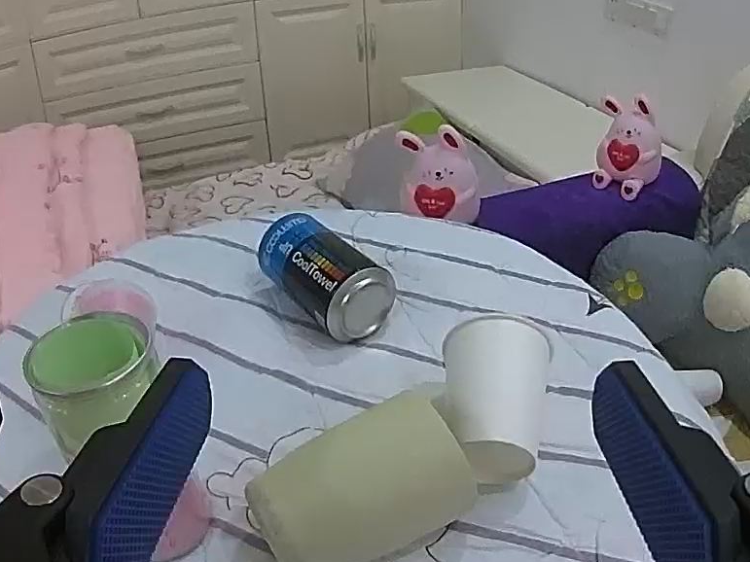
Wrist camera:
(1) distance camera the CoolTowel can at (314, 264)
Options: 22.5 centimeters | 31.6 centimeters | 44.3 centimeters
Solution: 44.3 centimeters
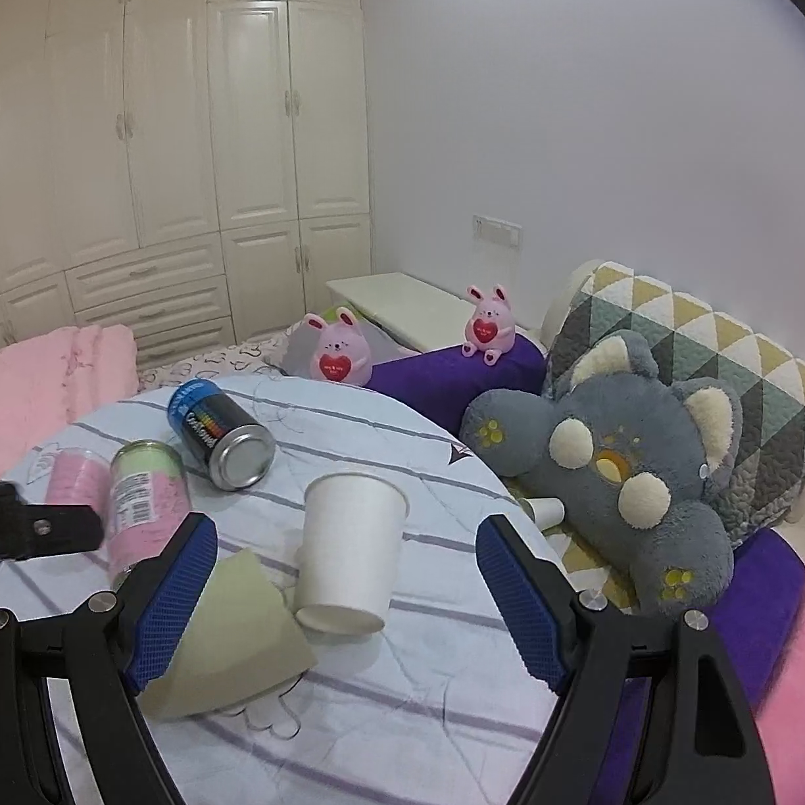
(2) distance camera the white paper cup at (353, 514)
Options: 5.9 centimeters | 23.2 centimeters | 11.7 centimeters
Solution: 23.2 centimeters
